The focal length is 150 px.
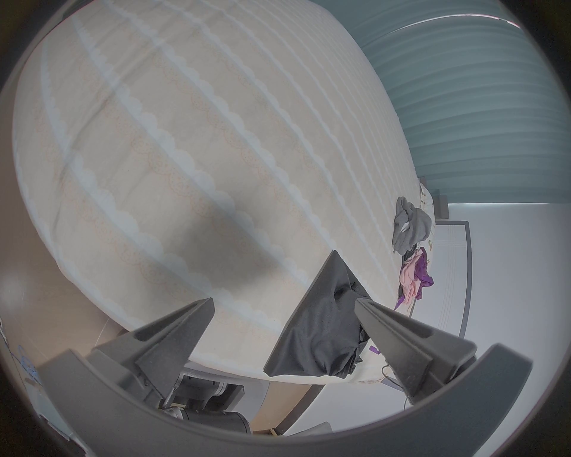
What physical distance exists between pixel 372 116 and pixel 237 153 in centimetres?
52.5

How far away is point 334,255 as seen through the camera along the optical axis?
247 mm

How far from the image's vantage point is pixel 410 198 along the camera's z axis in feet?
2.304

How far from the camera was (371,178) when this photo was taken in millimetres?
355

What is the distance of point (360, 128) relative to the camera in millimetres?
334

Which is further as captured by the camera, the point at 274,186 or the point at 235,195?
the point at 274,186

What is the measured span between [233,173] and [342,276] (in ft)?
0.750

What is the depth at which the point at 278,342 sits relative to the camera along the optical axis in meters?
0.190

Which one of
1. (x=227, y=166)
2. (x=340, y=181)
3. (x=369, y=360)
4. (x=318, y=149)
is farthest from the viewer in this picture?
(x=369, y=360)

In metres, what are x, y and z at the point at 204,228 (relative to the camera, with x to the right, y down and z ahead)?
(-0.076, -0.001, 0.137)

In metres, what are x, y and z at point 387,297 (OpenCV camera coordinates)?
(0.379, 0.251, 0.476)

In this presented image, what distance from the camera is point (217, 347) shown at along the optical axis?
0.140 m

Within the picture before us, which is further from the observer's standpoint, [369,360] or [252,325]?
[369,360]

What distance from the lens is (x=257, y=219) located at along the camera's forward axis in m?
0.171

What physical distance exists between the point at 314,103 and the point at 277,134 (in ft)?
0.409

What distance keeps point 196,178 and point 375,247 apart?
413mm

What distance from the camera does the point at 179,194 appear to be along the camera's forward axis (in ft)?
0.400

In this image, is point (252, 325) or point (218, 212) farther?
point (252, 325)

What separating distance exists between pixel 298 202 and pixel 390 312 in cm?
16.9

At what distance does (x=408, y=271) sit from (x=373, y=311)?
0.699 meters

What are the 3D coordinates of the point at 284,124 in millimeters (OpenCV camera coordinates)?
(-1, -147, 190)

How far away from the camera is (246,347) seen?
16.0cm

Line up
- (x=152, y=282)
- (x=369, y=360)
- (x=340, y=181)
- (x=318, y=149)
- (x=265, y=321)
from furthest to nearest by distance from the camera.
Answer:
(x=369, y=360) > (x=340, y=181) > (x=318, y=149) > (x=265, y=321) > (x=152, y=282)
